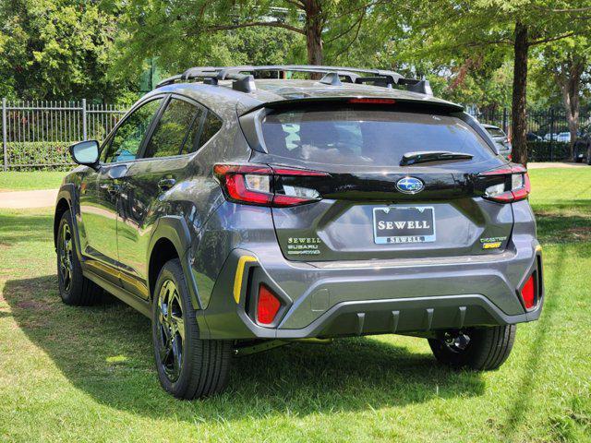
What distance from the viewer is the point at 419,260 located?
4.22 meters

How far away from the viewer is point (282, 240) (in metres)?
4.03

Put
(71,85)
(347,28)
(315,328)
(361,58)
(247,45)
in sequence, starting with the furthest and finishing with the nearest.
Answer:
(247,45)
(71,85)
(361,58)
(347,28)
(315,328)

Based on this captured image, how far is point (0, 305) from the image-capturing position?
23.9 feet

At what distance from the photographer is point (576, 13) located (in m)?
11.4

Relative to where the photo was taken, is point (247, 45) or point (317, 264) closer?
point (317, 264)

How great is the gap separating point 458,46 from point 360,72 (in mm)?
9277

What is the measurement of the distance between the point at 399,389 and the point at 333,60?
39.6ft

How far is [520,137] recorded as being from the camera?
51.4 ft

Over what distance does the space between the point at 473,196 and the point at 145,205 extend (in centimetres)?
198

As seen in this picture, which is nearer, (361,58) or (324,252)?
(324,252)

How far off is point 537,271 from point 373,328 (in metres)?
1.06

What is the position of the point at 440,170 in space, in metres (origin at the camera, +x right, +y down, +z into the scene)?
(0.74, -0.26, 4.33)

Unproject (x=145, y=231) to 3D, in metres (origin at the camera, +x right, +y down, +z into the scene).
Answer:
(-0.89, 0.06, 5.06)

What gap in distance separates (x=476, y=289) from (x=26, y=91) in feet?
116

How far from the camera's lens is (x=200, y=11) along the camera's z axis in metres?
13.8

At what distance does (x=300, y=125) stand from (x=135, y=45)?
10062 millimetres

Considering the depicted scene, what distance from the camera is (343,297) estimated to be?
13.2 ft

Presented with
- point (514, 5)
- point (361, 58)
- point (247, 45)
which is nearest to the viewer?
point (514, 5)

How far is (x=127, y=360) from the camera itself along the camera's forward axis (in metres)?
5.46

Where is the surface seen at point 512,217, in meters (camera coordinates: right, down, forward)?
(1.15, -0.02, 4.50)

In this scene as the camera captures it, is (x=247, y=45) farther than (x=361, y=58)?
Yes

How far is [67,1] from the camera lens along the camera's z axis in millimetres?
35438
